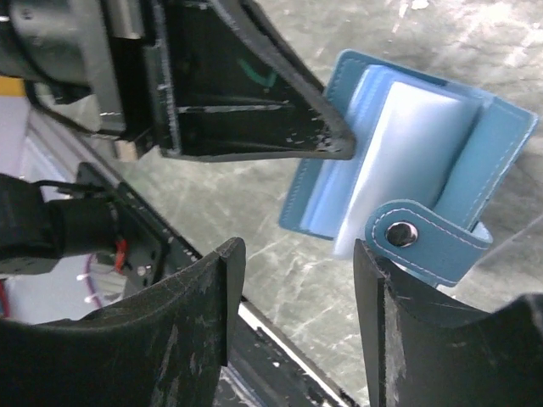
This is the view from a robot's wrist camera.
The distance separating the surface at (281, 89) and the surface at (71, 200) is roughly 34 cm.
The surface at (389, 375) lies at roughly 8 cm from the camera.
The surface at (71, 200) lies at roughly 41 cm from the camera.
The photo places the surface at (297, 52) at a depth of 28 cm.
